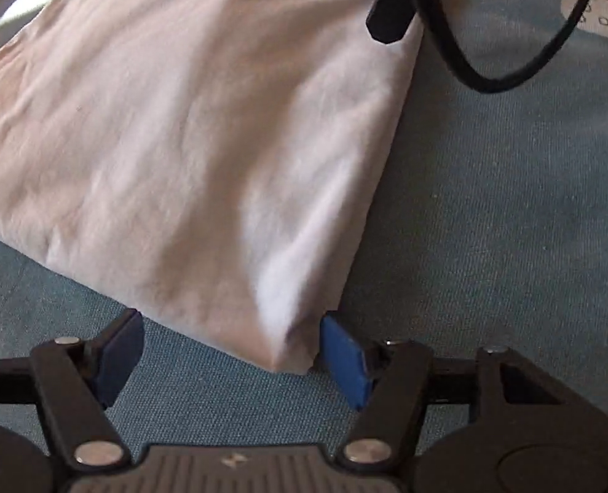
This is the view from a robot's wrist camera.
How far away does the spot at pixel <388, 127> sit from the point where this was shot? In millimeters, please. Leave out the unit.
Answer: 189
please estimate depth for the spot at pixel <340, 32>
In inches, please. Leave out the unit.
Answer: 8
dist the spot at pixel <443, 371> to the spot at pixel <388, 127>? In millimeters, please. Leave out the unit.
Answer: 120
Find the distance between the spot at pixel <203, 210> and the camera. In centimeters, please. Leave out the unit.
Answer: 18
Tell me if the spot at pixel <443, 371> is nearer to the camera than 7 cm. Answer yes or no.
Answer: no
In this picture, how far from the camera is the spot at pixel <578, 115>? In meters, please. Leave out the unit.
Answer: 0.19
